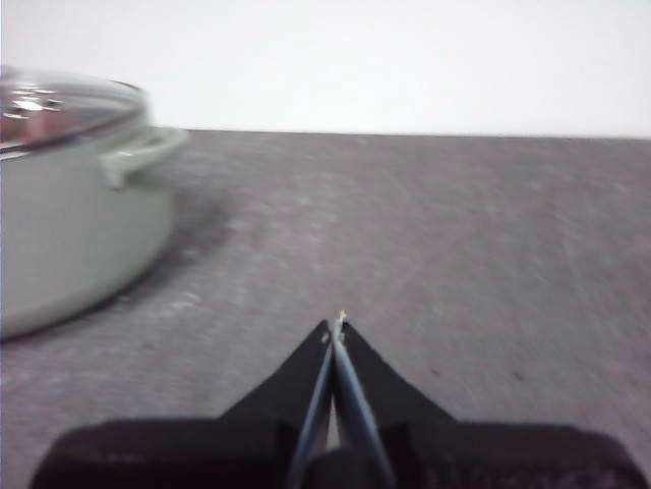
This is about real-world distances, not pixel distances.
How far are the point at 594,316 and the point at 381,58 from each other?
50.3cm

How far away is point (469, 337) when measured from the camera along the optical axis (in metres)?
0.326

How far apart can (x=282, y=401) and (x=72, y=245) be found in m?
0.278

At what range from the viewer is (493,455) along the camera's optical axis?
0.053m

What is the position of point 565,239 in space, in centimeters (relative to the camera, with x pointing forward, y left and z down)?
(44.3, -22.2, -0.3)

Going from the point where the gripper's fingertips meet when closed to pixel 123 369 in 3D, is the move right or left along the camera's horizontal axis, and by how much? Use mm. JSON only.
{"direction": "left", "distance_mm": 138}

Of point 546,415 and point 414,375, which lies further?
point 414,375

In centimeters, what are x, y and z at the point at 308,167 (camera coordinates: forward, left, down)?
(62.8, 3.4, -10.3)

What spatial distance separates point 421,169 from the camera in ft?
2.010

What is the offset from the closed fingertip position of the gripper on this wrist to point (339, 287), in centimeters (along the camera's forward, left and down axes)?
(24.8, -0.5, 1.2)

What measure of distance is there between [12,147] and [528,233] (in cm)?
42.6

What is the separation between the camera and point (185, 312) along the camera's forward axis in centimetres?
35.5

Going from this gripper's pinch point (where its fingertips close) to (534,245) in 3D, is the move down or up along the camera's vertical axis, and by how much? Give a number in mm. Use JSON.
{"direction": "up", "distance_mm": 24}

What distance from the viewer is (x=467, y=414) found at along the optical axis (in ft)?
0.884

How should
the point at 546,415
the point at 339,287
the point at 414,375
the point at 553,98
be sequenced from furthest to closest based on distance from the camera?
1. the point at 553,98
2. the point at 339,287
3. the point at 414,375
4. the point at 546,415

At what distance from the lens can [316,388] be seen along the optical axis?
0.094 metres

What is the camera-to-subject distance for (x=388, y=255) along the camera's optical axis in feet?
1.394

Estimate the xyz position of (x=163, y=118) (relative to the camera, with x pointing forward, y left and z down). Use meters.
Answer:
(0.787, 0.291, -0.212)

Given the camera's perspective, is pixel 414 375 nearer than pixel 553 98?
Yes

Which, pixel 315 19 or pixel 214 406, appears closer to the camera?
pixel 214 406

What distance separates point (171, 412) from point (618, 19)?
0.736m

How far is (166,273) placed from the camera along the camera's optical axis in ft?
1.324

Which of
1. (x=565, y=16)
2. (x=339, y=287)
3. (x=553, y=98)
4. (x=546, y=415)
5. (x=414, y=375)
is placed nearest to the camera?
(x=546, y=415)

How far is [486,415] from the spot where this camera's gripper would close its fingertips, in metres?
0.178

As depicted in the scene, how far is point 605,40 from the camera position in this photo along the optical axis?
65.1cm

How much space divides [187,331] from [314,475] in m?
0.275

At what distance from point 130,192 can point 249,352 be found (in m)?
0.145
